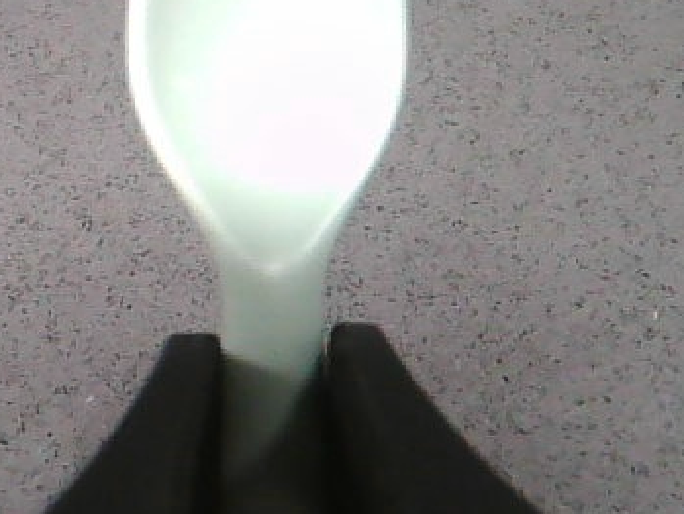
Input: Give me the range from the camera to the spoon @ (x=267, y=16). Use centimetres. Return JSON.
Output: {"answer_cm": 11.3}
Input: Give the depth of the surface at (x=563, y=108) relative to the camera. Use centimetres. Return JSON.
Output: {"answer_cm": 45.8}
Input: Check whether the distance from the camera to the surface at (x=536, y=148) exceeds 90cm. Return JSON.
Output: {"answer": false}
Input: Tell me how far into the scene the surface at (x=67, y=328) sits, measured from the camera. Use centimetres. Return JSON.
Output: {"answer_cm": 40.2}
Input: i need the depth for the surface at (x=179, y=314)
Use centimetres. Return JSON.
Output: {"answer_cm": 40.7}
